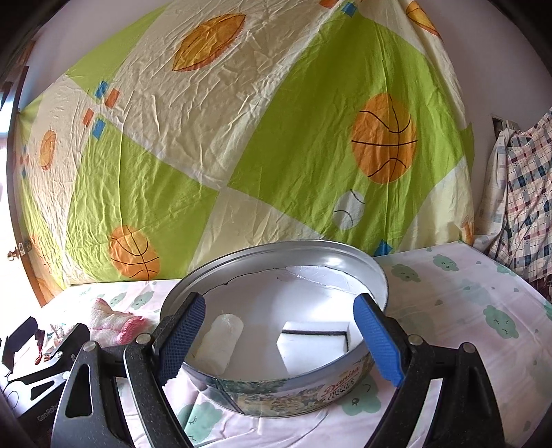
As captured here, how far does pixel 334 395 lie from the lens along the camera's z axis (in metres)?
0.135

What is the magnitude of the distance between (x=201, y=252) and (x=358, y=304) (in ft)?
1.157

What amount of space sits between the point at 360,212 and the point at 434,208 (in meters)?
0.167

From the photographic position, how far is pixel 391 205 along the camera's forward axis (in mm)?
347

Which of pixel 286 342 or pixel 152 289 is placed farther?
pixel 152 289

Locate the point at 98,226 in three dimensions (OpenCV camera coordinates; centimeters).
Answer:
(-41.3, -2.5, 35.7)

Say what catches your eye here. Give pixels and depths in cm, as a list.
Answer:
- white roll (221,341): 20.0 cm
- round blue cookie tin (380,276): 21.7 cm
- white sponge block (314,348): 14.0 cm

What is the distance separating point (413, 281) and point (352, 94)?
32.5cm

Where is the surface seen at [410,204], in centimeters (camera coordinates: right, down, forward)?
(24.7, -6.2, 33.9)

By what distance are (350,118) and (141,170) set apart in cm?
38.3

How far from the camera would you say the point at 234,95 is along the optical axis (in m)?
0.282

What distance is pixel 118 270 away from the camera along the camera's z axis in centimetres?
40.8

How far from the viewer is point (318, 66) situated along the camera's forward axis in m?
0.262

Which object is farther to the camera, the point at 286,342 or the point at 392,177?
the point at 392,177

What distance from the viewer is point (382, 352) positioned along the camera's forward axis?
2.91 inches

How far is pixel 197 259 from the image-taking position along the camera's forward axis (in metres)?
0.408

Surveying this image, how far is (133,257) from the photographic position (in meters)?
0.388
